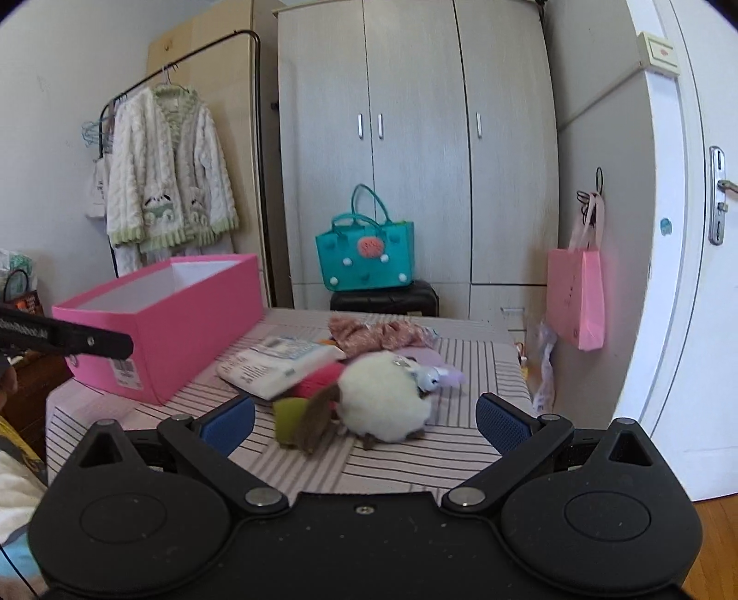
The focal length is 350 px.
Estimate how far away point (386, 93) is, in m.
1.048
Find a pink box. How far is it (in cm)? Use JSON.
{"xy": [185, 309], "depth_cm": 37.0}
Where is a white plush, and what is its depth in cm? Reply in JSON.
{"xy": [380, 403], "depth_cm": 26.1}
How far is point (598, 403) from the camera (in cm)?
76.1
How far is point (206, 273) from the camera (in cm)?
57.2
